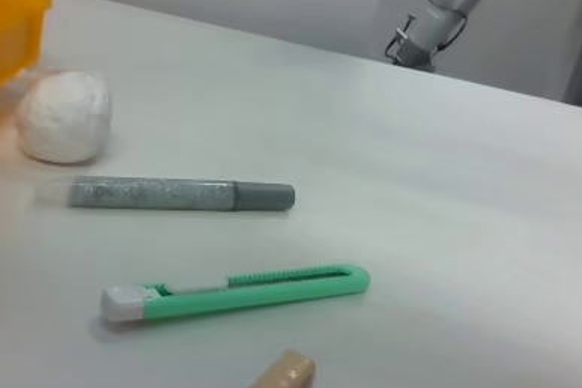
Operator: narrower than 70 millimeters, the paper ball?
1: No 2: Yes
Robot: 2: Yes
